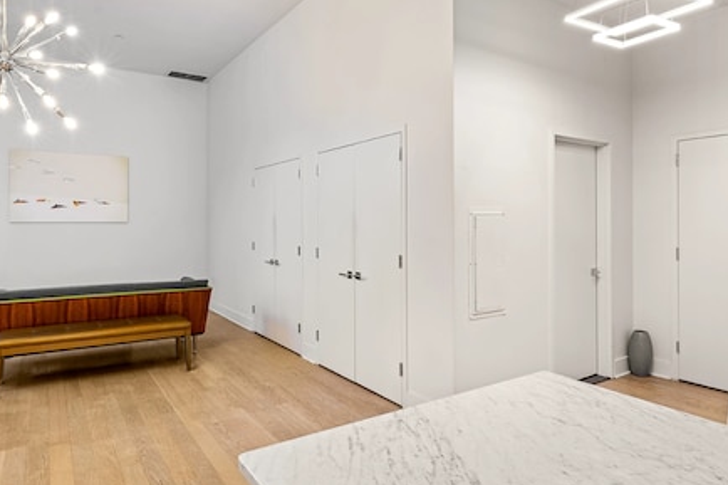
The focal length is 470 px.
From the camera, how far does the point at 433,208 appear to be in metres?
3.32

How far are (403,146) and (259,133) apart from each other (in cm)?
263

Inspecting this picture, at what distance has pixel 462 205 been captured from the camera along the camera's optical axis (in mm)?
3250

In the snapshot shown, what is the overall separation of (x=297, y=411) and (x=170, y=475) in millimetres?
1102

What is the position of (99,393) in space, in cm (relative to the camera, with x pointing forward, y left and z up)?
(357, 211, -120)

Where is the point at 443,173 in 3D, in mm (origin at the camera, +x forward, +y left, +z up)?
(3240, -522, 472)

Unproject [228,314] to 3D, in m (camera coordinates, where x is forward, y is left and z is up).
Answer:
(6.46, 1.92, -1.01)

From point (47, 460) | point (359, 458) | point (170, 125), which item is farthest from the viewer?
point (170, 125)

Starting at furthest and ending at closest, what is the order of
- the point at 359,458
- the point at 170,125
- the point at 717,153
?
the point at 170,125, the point at 717,153, the point at 359,458

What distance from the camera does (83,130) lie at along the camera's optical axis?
6.08 meters

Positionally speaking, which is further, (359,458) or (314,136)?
(314,136)

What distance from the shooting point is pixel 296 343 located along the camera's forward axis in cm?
490

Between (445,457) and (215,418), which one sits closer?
(445,457)

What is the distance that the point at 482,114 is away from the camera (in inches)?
132

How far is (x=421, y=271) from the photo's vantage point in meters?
3.43

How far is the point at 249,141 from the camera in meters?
5.79

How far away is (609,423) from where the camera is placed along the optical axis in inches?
50.8

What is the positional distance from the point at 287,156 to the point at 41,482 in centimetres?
352

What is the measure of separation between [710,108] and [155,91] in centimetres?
660

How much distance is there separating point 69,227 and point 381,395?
5.01m

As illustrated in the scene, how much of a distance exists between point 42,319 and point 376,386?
2.91 metres

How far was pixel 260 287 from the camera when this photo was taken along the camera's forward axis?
18.5 ft

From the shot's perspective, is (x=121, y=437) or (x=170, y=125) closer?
(x=121, y=437)
